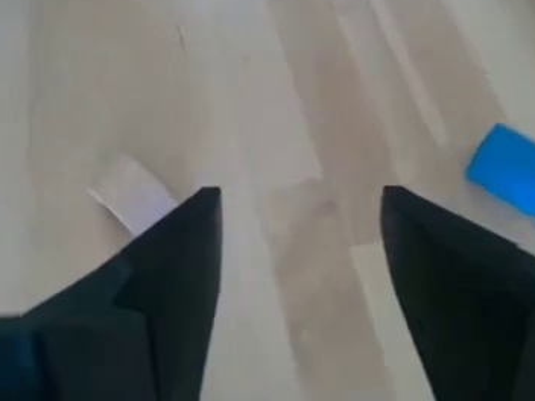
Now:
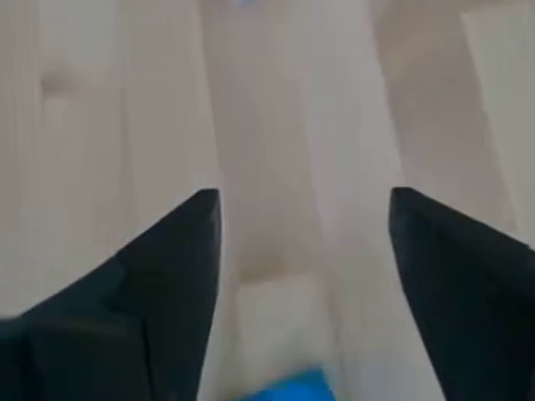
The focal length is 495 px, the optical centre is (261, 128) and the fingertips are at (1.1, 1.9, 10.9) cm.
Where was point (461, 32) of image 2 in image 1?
[350, 263]
